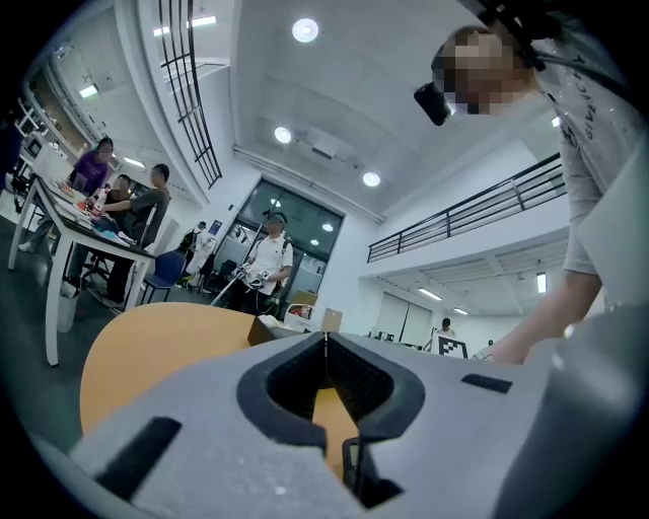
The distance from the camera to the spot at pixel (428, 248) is 3.25 metres.
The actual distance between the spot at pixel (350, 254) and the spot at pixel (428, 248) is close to 2.66 metres.
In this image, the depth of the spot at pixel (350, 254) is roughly 5.40 metres.
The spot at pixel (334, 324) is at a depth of 4.40 metres.
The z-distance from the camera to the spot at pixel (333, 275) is 5.05 metres.
